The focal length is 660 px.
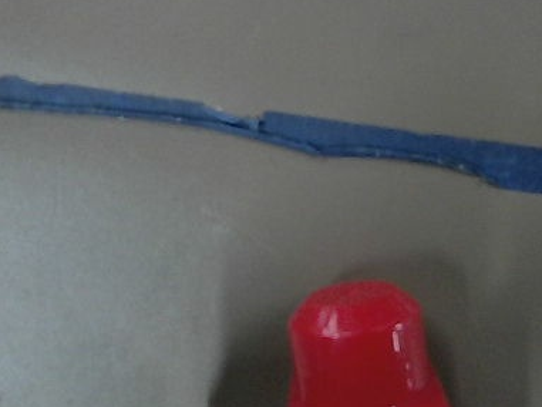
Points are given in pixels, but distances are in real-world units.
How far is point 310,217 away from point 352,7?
0.148 feet

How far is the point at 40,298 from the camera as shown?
153mm

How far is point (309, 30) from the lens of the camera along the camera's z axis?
0.138 meters

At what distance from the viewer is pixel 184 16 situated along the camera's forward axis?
14.0 centimetres

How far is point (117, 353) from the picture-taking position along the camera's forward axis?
153 millimetres

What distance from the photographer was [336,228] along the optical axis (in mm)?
145

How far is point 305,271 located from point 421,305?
27mm

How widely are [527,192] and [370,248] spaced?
36 mm

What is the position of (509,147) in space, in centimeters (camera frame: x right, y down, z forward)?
(5.1, -1.2, 13.8)

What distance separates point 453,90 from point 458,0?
18 millimetres

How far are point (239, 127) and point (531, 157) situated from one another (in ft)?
0.207

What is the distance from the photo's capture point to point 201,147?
144mm

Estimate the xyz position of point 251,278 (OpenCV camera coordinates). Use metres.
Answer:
(-0.004, 0.017, 0.148)

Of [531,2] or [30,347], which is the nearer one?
[531,2]

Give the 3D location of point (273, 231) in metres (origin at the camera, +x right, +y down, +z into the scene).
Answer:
(0.001, 0.006, 0.146)

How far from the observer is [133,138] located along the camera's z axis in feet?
0.476

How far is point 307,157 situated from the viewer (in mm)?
143

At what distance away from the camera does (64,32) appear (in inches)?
5.62

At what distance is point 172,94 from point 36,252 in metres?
0.046
